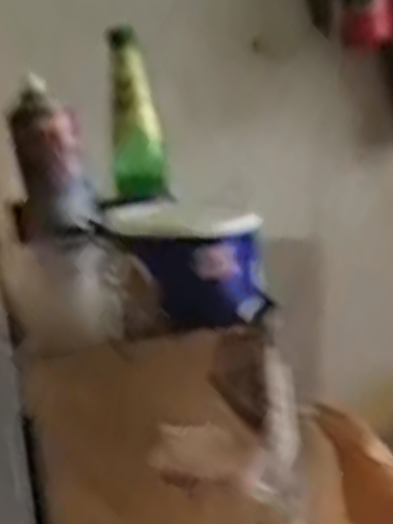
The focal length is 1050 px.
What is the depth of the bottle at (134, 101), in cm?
96.9
